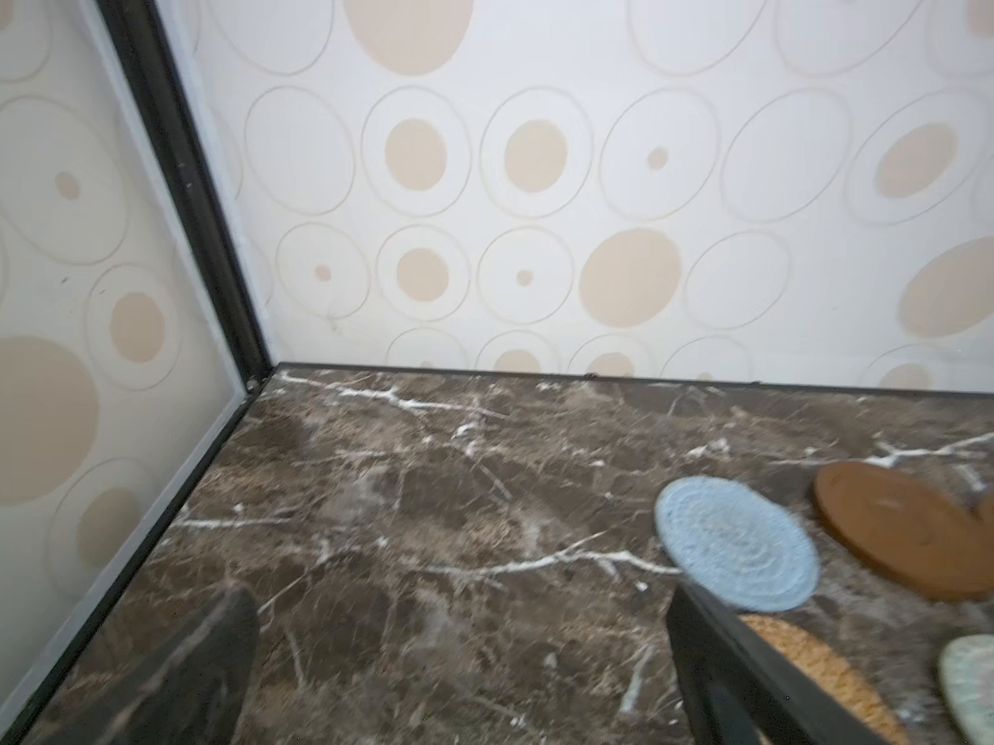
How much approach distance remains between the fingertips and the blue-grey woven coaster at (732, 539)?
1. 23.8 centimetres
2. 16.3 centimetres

2.

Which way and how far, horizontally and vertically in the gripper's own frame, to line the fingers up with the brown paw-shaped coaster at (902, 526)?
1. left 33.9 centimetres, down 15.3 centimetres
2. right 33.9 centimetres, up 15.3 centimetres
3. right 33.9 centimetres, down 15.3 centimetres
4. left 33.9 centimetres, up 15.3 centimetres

3.

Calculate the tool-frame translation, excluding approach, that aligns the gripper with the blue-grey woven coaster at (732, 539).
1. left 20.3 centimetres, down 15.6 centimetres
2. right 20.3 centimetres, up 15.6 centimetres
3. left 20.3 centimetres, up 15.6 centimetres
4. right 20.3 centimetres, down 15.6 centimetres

4.

